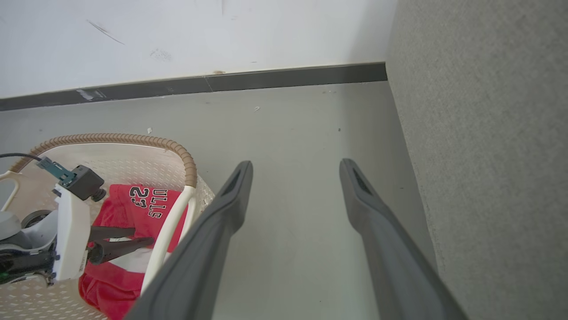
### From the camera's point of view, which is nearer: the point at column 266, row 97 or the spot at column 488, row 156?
the spot at column 488, row 156

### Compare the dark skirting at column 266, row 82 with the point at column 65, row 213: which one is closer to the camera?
the point at column 65, row 213

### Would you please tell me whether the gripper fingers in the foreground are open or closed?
They are open.

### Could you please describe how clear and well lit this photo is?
The scene is evenly lit and fairly clear, though slightly soft.

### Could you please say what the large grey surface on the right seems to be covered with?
Grey woven fabric

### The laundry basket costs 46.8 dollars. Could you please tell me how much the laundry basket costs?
46.8 dollars

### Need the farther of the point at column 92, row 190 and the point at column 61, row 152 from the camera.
the point at column 61, row 152

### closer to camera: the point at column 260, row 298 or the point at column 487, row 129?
the point at column 487, row 129

